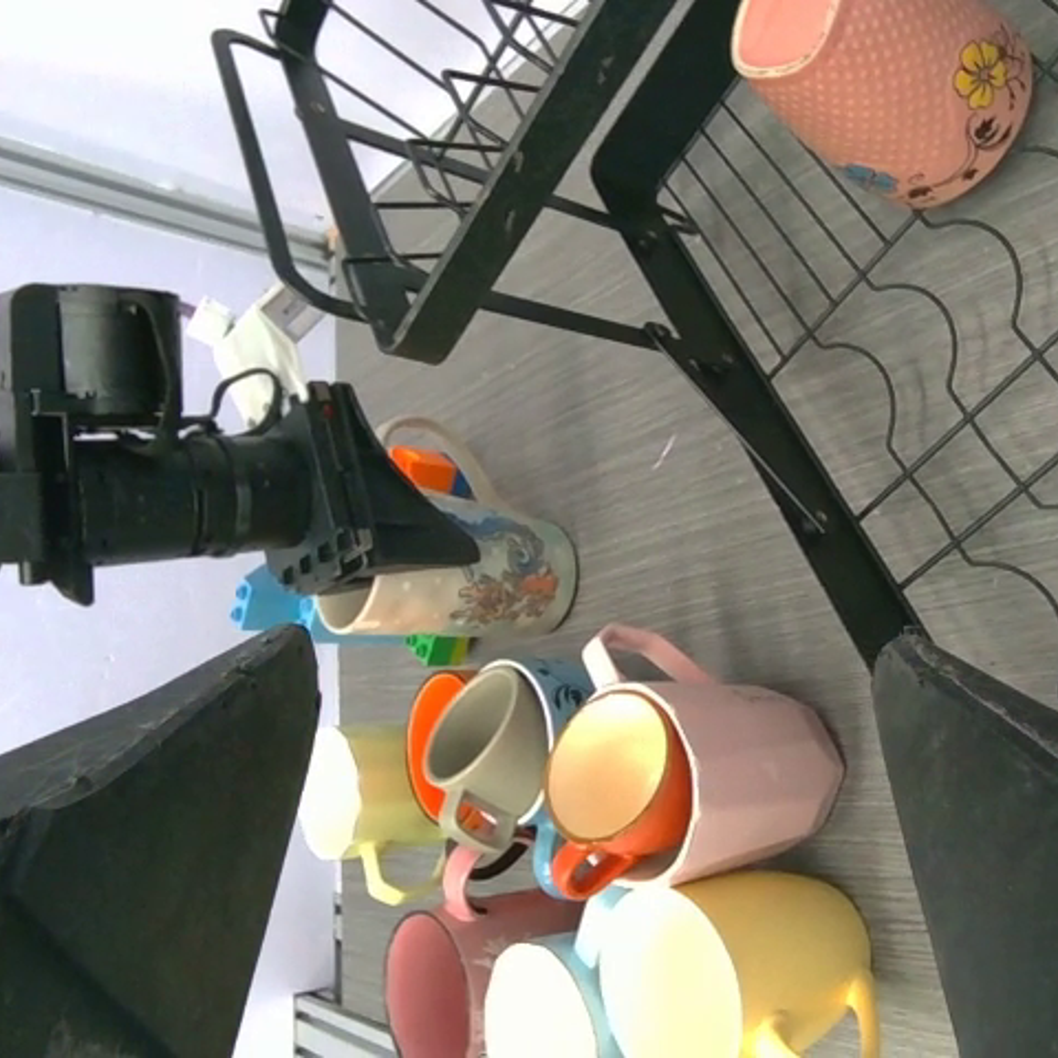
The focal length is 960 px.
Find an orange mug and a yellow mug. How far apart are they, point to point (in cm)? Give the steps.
Orange mug: at (620, 783), depth ≈ 37.6 cm
Yellow mug: at (737, 948), depth ≈ 36.2 cm
Offset in the image plane ≈ 7.4 cm
Depth offset = 37.6 - 36.2 = 1.4 cm
Straight-line distance = √(offset in the image plane² + depth offset²) = √(7.4² + 1.4²) = 7.5 cm
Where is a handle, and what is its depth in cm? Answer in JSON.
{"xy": [620, 638], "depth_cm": 44.7}
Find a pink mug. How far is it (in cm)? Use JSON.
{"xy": [450, 937], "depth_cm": 47.4}
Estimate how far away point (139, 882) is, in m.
0.093
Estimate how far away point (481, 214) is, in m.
0.259
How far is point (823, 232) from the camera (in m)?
0.458
